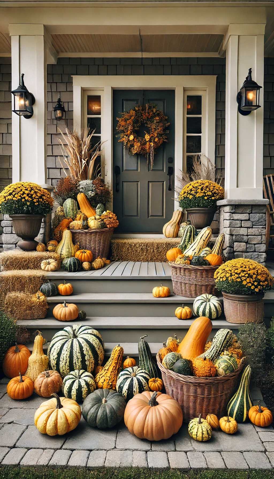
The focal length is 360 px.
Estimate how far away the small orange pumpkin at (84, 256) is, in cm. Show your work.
Endpoints: (74, 256), (92, 256)
Physical size ≈ 20.6 cm
Size in the image = 92 - 74 = 18 px
Distance = focal length × physical size / size in the image = 360 × 20.6 / 18 = 412.0 cm
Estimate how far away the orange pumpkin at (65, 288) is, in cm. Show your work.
Endpoints: (57, 289), (73, 289)
Physical size ≈ 14.7 cm
Size in the image = 73 - 57 = 16 px
Distance = focal length × physical size / size in the image = 360 × 14.7 / 16 = 330.8 cm
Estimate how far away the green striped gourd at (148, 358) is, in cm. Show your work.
Endpoints: (141, 336), (156, 377)
Physical size ≈ 31.9 cm
Size in the image = √((156 - 141)² + (377 - 336)²) = 44 px
Distance = focal length × physical size / size in the image = 360 × 31.9 / 44 = 261.0 cm
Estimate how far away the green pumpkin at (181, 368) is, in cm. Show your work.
Endpoints: (172, 368), (192, 368)
Physical size ≈ 13.2 cm
Size in the image = 192 - 172 = 20 px
Distance = focal length × physical size / size in the image = 360 × 13.2 / 20 = 237.6 cm
